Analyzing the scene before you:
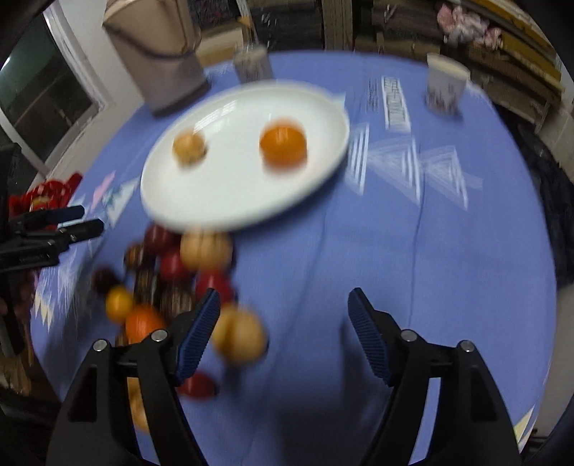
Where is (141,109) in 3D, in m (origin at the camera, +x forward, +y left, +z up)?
(0.454, 0.404, 0.362)

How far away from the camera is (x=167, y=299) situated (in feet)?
0.545

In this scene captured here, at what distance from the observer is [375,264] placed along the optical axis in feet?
0.549

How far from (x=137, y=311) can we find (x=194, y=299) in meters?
0.055

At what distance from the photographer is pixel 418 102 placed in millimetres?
258

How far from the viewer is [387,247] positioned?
6.75 inches

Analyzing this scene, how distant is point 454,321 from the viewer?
0.129 meters

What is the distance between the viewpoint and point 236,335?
13.7 cm

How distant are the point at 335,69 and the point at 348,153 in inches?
10.71

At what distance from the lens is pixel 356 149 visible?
0.228m

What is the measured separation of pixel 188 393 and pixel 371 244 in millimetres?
189

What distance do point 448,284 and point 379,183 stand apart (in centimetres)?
11.7

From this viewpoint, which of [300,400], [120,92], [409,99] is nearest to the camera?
[300,400]

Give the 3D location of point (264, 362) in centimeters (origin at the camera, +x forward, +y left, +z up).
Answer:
(14.9, 1.4, -9.6)

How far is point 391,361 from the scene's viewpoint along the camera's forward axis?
0.202ft

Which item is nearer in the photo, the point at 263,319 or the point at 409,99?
the point at 263,319

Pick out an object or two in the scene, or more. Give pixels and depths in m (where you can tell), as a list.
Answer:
- orange mandarin [283,144]: 0.191 m
- drink can [253,65]: 0.284 m
- beige kettle [158,57]
- white plate [215,208]: 0.214 m
- tan round fruit [189,148]: 0.231 m
- paper cup [445,84]

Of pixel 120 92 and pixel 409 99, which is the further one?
pixel 120 92
